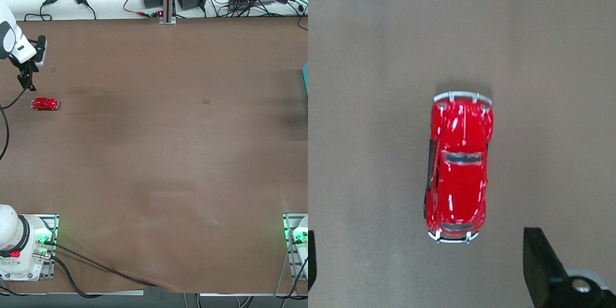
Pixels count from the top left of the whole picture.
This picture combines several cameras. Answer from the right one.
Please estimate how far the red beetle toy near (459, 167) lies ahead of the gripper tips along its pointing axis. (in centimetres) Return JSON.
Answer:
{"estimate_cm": 6.8}
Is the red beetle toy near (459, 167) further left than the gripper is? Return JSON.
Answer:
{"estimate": false}
